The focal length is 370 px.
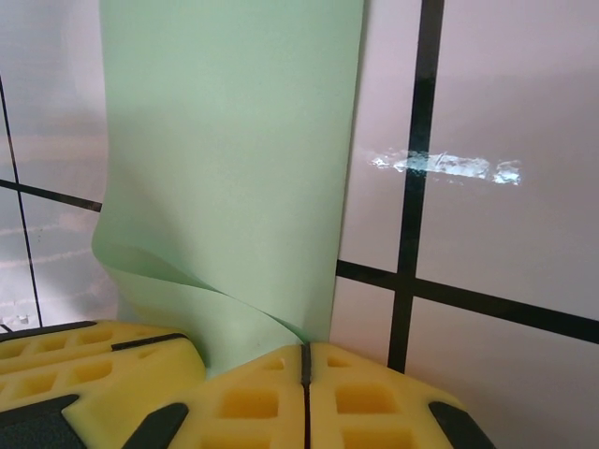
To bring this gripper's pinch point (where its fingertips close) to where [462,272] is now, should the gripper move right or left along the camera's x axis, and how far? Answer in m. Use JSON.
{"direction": "right", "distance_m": 0.029}

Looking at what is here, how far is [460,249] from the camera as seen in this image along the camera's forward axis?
0.069 m

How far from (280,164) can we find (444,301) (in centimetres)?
4.8

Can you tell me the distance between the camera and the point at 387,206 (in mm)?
76

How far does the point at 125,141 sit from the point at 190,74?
0.039 m

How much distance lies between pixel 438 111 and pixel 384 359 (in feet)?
0.176

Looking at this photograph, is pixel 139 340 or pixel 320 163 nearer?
pixel 320 163

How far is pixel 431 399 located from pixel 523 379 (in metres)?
0.019

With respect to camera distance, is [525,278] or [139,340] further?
[139,340]

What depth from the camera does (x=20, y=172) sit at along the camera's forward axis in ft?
0.591

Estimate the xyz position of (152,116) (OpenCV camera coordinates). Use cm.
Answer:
(-4.5, -3.4, 11.3)

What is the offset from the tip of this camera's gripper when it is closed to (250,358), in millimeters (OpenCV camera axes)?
(-17, 4, 16)

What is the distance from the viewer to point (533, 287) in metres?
0.063

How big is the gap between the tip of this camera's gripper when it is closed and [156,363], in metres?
0.042

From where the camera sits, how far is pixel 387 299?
8.0 centimetres

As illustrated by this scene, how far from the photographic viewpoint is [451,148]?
67 millimetres

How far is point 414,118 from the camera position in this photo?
69 mm

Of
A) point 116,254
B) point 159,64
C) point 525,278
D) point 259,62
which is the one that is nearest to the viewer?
point 525,278

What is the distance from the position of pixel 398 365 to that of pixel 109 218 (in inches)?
4.55

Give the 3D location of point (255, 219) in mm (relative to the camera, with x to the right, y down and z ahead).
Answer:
(-11, -2, 97)

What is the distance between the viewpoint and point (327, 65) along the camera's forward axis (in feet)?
0.253

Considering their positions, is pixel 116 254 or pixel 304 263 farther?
pixel 116 254

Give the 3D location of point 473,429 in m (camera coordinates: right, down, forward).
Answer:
(0.026, 0.030, 0.055)

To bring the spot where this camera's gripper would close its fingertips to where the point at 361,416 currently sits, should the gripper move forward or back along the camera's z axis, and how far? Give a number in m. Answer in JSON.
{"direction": "back", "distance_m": 0.034}

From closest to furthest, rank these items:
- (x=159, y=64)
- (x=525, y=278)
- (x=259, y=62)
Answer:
(x=525, y=278)
(x=259, y=62)
(x=159, y=64)

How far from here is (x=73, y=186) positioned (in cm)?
15.1

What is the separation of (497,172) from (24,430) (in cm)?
10.6
